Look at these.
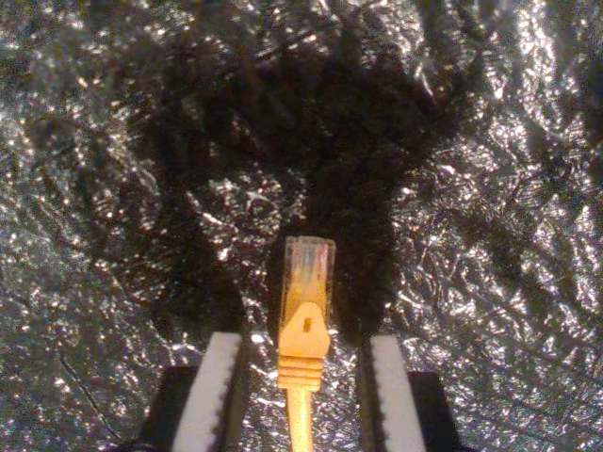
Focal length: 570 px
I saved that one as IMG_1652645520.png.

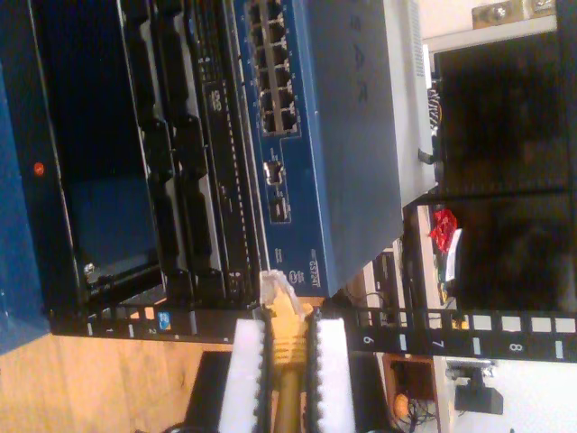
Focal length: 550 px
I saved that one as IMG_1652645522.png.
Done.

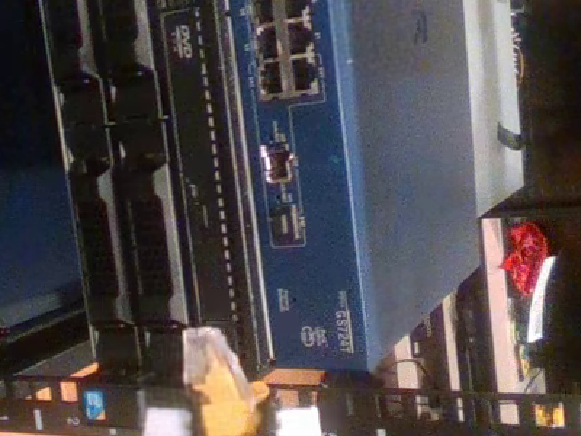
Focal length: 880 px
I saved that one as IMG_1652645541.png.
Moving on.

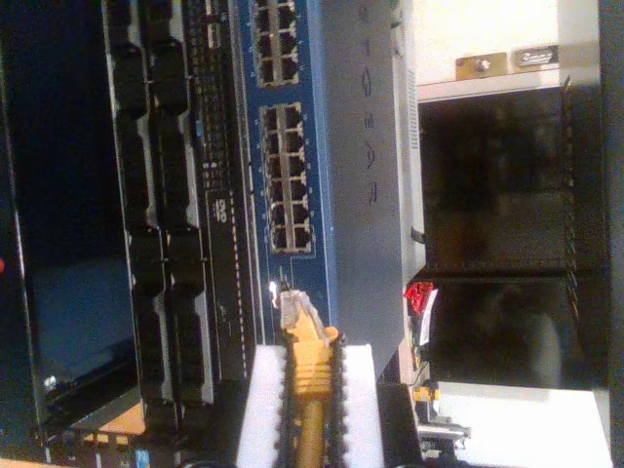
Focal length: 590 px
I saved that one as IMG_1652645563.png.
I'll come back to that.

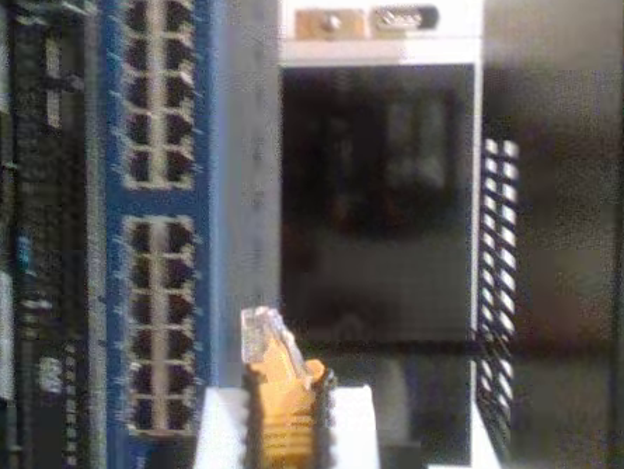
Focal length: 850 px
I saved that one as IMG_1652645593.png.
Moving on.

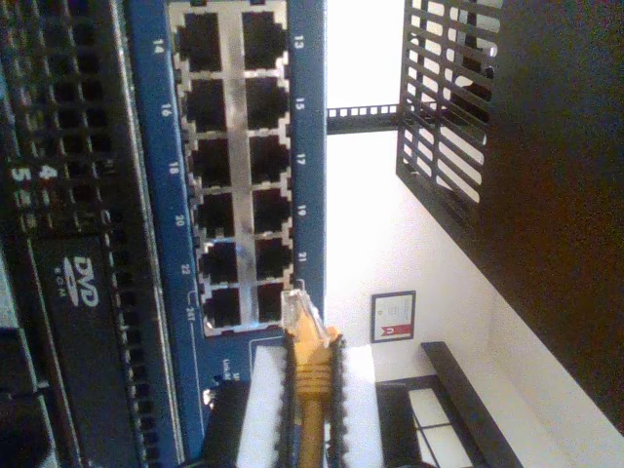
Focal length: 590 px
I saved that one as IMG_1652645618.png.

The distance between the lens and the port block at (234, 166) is 15 cm.
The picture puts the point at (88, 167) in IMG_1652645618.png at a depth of 13 cm.
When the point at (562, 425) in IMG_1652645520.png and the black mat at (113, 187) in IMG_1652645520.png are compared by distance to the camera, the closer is the black mat at (113, 187) in IMG_1652645520.png.
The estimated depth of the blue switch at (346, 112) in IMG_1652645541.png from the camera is 36 cm.
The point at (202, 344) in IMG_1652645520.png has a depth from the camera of 14 cm.
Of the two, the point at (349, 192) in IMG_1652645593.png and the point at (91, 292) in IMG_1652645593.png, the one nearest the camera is the point at (91, 292) in IMG_1652645593.png.
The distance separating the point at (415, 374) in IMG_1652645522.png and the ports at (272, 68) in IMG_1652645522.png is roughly 259 cm.
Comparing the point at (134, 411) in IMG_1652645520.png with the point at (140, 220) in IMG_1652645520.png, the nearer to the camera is the point at (140, 220) in IMG_1652645520.png.
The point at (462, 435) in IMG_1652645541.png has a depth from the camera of 34 cm.
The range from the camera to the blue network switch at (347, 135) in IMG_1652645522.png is 43 cm.
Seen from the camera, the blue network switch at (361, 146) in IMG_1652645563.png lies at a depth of 44 cm.
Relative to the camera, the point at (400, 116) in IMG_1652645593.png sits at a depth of 285 cm.
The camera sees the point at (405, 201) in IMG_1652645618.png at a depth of 268 cm.
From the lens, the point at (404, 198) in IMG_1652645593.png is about 286 cm away.
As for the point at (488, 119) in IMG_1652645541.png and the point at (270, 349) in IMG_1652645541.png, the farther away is the point at (488, 119) in IMG_1652645541.png.
